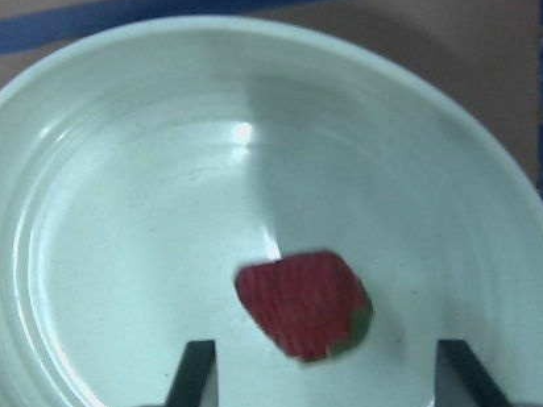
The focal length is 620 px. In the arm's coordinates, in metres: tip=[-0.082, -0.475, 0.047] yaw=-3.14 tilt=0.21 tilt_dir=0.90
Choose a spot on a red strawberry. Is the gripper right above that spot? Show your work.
Red strawberry: pixel (306, 299)
Spot straight below the gripper: (335, 321)
Gap right in the image ≈ -0.009 m
Gap up in the image ≈ 0.007 m
Image right, in the arm's axes = (cos(yaw), sin(yaw)) = (cos(-3.14), sin(-3.14)) = (-1.000, -0.002)
Image up, in the arm's axes = (-sin(yaw), cos(yaw)) = (0.002, -1.000)
Move = gap right × image right + gap up × image up = -0.009 × (-1.000, -0.002) + 0.007 × (0.002, -1.000) = (0.009, -0.007) m
Goal = tip + move = (-0.082, -0.475) + (0.009, -0.007) = (-0.073, -0.482) m
Distance to move = √(0.009² + (-0.007)²) = 0.011 m
Lined up (within 0.02 m)? 0.011 < 0.02, so yes
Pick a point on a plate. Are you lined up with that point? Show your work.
Plate: pixel (171, 153)
Spot straight below the gripper: (335, 321)
Gap right in the image ≈ -0.050 m
Gap up in the image ≈ 0.048 m
Image right, in the arm's axes = (cos(yaw), sin(yaw)) = (cos(-3.14), sin(-3.14)) = (-1.000, -0.002)
Image up, in the arm's axes = (-sin(yaw), cos(yaw)) = (0.002, -1.000)
Move = gap right × image right + gap up × image up = -0.050 × (-1.000, -0.002) + 0.048 × (0.002, -1.000) = (0.050, -0.048) m
Goal = tip + move = (-0.082, -0.475) + (0.050, -0.048) = (-0.032, -0.523) m
Distance to move = √(0.050² + (-0.048)²) = 0.069 m
Lined up (within 0.02 m)? 0.069 ≥ 0.02, so no
